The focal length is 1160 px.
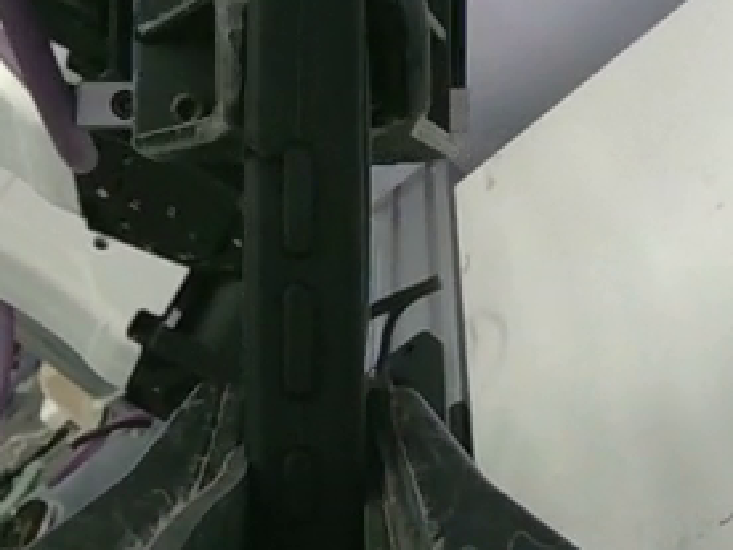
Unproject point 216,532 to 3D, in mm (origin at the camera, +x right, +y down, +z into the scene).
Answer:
(-12, 21, 93)

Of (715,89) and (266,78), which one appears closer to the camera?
(266,78)

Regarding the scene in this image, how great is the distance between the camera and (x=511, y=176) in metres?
0.692

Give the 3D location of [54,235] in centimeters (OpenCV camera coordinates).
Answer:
(-12.7, -1.6, 46.5)

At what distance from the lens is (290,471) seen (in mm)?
115

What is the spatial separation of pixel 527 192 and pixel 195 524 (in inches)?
23.17

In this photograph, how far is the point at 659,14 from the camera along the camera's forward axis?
725mm

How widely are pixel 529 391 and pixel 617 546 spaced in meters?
0.116

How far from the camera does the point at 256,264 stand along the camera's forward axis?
0.117 metres

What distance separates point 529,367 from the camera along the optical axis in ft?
1.786

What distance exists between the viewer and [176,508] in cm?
9.7

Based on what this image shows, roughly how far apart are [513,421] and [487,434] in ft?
0.055

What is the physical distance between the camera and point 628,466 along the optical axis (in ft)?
1.475

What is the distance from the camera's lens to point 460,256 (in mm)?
673

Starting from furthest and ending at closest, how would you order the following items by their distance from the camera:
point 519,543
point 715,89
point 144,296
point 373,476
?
point 715,89, point 144,296, point 373,476, point 519,543

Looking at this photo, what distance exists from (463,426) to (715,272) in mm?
140

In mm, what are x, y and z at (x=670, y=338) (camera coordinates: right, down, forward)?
(126, 26, 482)

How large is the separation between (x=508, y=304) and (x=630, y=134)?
0.381 feet

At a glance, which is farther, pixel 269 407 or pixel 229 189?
pixel 229 189

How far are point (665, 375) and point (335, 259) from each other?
0.375m

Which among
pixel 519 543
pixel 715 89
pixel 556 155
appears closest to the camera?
pixel 519 543

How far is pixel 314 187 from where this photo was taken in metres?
0.118

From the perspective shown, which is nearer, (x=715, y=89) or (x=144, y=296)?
(x=144, y=296)
